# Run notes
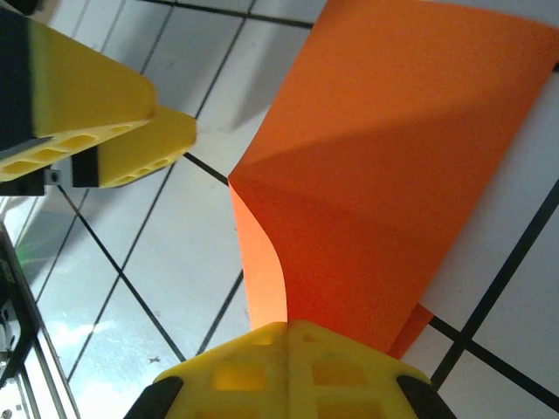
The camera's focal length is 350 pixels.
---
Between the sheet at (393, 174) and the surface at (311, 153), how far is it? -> I'd say 1.6 inches.
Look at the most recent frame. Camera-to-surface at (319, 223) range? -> About 5.9 inches from the camera.
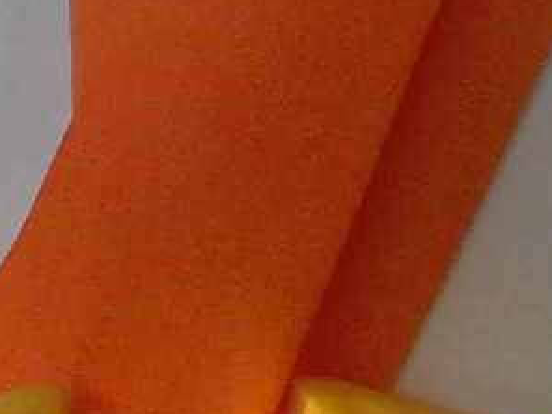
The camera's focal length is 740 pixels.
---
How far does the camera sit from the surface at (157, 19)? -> The depth is 3.6 inches.
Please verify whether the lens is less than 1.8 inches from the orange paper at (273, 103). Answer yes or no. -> no
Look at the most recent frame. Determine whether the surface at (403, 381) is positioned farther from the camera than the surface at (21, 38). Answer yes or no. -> no
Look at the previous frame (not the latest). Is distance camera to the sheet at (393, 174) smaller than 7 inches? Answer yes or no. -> yes
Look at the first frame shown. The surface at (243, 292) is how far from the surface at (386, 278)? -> Just about 3.1 inches.
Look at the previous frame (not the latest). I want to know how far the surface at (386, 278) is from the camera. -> Looks like 5.2 inches.
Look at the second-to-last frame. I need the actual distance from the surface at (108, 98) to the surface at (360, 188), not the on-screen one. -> Looks like 4.0 inches.
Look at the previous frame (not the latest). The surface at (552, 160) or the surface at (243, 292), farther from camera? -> The surface at (243, 292) lies farther out.
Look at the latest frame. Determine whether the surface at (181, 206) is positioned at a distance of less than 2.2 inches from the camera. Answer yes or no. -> no
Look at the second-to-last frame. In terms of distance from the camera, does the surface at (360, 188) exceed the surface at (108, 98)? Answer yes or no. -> yes
